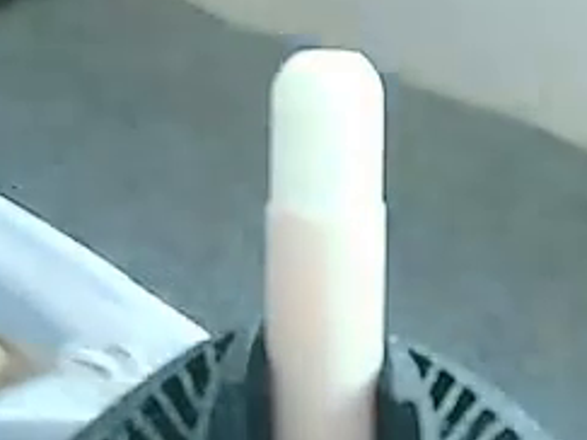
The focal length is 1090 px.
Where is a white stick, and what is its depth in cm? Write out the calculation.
Pixel: (324, 300)
Endpoints: (274, 390), (373, 390)
Size in pixels = 373 − 274 = 99 px
Real size ≈ 1.1 cm
Depth = focal length × real size / size in pixels = 1090 × 1.1 / 99 = 12.1 cm
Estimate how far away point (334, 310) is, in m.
0.123
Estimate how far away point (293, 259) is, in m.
0.123
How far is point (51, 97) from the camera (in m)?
0.627
